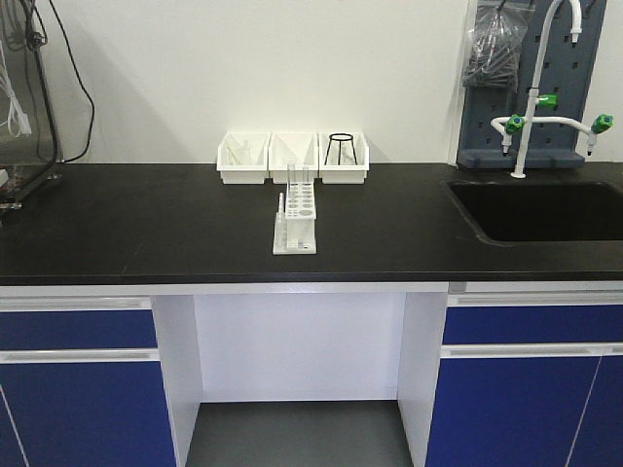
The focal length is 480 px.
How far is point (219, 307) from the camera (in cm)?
149.1
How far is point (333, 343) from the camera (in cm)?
156.7
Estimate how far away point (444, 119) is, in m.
1.63
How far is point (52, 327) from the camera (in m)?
1.11
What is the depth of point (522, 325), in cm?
112.4
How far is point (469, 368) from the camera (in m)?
1.18
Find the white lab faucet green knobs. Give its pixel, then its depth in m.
(601, 124), 1.289 m
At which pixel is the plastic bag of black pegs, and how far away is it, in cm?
(497, 27), 149.4 cm
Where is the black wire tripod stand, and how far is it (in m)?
(340, 140), 1.633 m
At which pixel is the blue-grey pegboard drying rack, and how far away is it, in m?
(567, 65), 1.542 m
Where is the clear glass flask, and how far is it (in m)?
(341, 152), 1.570 m
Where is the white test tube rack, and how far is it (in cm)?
(295, 223), 109.7 cm
